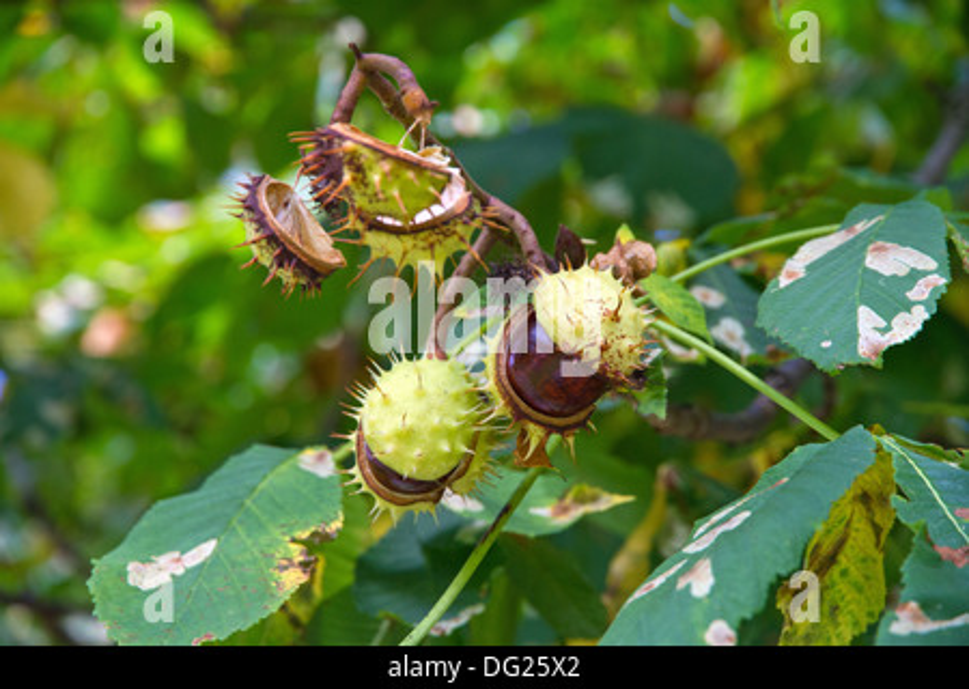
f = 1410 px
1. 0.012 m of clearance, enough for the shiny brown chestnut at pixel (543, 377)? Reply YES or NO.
NO
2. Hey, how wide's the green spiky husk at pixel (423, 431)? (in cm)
about 5.0 cm
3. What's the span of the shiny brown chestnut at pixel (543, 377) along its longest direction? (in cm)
about 4.0 cm
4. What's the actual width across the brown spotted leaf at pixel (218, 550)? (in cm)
about 5.1 cm
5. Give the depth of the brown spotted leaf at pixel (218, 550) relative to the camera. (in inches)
about 19.3 in
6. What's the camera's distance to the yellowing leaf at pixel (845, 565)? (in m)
about 0.452 m
